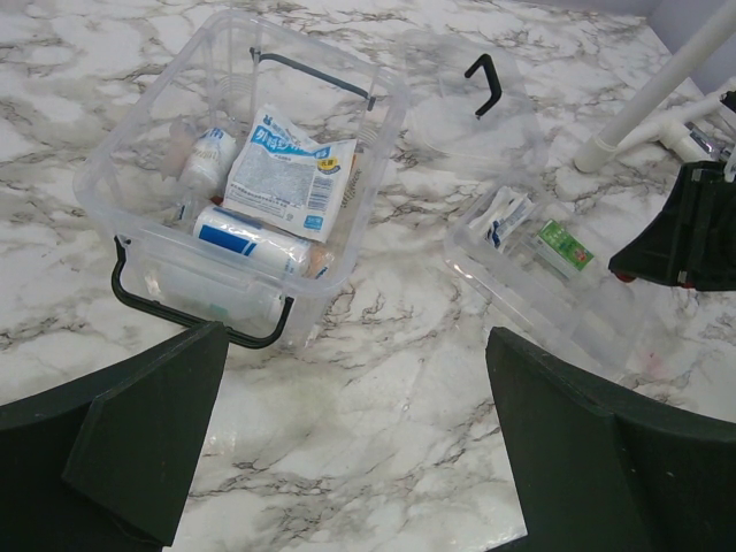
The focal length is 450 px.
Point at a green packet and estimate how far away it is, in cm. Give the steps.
Position in the image: (556, 244)
Opposite edges: (539, 230), (583, 269)
Size in the image = √((583 - 539)² + (269 - 230)²) = 59 px
Real size ≈ 5.9 cm
Distance from the camera = focal length · real size / size in the image = 450 · 5.9 / 59 = 45.0 cm
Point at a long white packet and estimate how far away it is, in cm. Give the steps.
Position in the image: (288, 178)
Opposite edges: (240, 153), (341, 194)
Size in the image = √((341 - 240)² + (194 - 153)²) = 109 px
Real size ≈ 8.7 cm
Distance from the camera = focal length · real size / size in the image = 450 · 8.7 / 109 = 35.9 cm
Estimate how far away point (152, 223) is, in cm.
25.2
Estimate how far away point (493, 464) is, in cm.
36.2
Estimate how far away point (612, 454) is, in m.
0.072
